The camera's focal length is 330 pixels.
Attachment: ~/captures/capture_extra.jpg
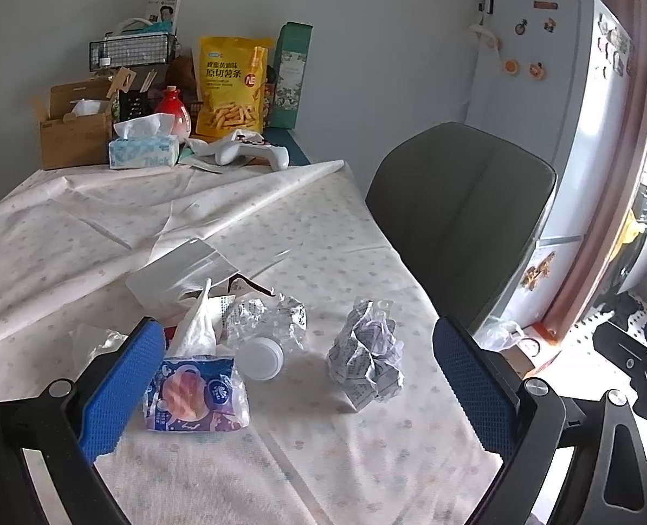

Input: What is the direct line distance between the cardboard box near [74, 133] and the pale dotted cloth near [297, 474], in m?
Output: about 0.694m
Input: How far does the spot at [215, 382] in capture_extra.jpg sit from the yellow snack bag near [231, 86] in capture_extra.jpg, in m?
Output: about 0.783m
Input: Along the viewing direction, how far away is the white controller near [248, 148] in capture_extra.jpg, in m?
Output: about 0.636m
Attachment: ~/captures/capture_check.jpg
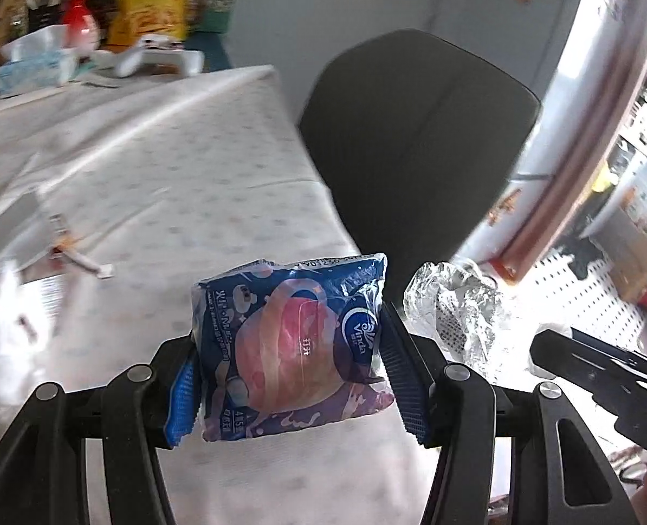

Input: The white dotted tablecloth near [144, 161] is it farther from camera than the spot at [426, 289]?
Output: yep
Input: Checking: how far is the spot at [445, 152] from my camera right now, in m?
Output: about 0.497m
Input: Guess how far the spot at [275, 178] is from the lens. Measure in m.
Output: about 0.321m
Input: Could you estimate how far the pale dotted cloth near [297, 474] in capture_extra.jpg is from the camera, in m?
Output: about 0.196m
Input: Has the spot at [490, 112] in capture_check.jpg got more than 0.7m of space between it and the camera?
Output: nope
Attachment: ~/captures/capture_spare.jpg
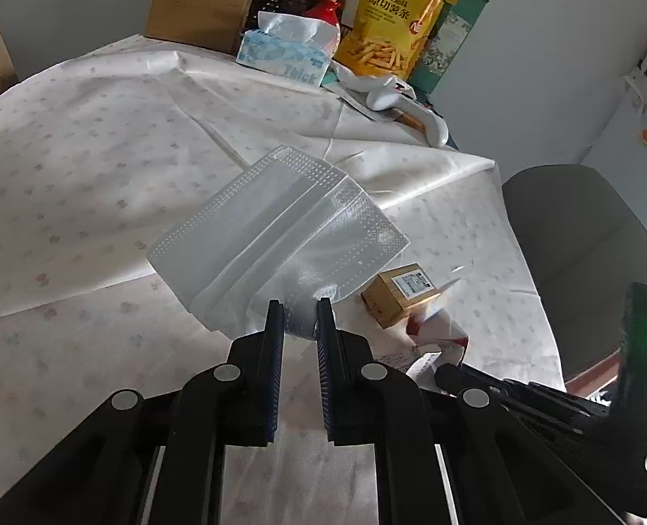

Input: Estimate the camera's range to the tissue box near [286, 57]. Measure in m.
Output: about 0.417m
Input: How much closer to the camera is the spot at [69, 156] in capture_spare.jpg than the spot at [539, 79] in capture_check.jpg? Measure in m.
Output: 0.470m
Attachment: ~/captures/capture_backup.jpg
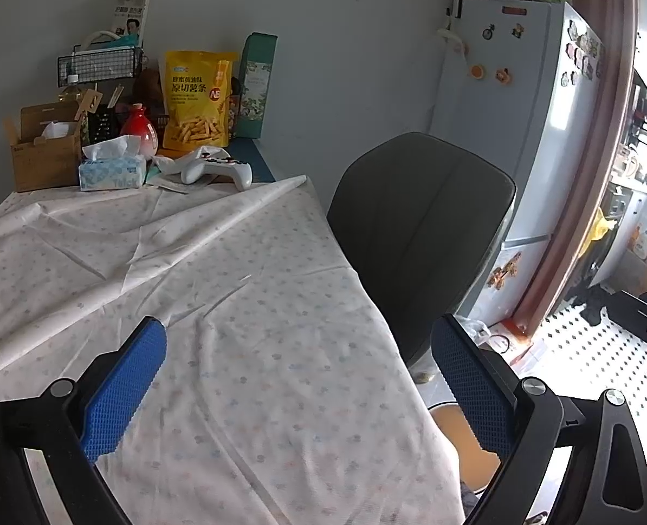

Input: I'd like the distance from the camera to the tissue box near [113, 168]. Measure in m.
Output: about 0.535m
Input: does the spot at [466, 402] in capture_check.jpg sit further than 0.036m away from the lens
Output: yep
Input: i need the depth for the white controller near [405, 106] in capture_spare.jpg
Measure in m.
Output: about 0.502m
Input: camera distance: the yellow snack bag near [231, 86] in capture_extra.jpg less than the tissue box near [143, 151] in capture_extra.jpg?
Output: nope
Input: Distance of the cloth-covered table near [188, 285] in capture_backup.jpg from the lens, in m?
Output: about 0.401m
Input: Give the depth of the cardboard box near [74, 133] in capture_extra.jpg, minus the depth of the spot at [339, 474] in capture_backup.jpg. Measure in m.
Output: 0.251m
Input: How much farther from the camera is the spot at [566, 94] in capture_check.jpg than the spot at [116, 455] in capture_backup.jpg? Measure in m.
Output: 0.505m
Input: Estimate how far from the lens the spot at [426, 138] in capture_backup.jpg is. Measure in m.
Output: about 0.776m
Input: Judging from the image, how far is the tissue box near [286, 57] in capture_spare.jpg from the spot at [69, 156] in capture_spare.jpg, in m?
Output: about 0.345m
